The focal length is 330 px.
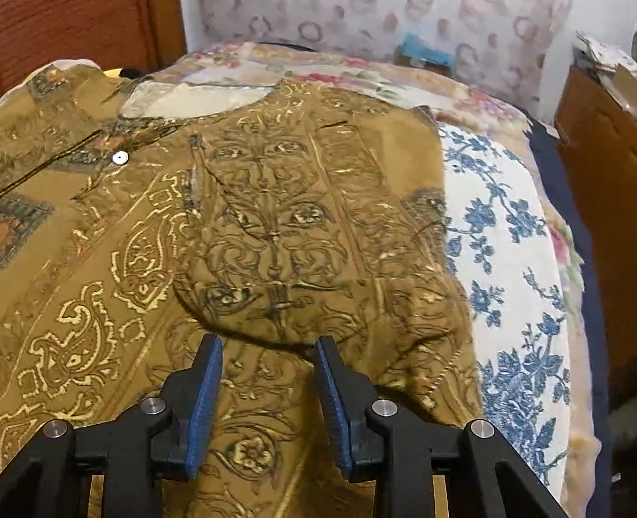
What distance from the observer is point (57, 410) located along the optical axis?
0.106 metres

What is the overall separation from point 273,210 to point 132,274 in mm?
89

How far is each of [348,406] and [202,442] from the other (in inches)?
1.51

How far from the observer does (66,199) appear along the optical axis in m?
0.192

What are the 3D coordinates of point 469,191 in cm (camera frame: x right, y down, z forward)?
(11.7, -5.0, 23.3)

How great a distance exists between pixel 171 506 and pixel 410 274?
0.144 m

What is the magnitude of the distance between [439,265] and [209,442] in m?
0.129

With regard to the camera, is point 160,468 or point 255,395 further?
point 255,395

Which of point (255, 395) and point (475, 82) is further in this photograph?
point (475, 82)

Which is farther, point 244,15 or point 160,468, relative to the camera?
point 244,15

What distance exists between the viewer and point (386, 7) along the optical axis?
1.450m

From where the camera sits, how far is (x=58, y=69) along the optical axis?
0.285 m

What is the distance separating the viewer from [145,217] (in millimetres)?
186

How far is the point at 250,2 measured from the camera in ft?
5.202

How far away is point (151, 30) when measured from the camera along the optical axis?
99.3cm

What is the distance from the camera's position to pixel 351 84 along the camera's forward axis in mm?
1011

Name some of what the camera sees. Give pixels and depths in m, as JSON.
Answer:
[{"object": "blue-flowered sheet", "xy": [508, 257], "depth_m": 0.195}, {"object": "garment", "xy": [103, 290], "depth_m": 0.150}]

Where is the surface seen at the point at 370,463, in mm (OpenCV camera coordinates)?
(13, 46, 65)
